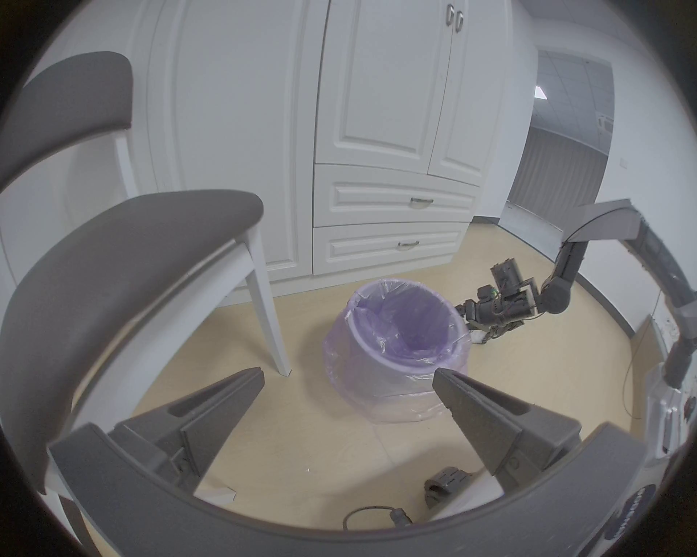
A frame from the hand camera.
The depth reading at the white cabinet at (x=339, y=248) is 63.8 centimetres.
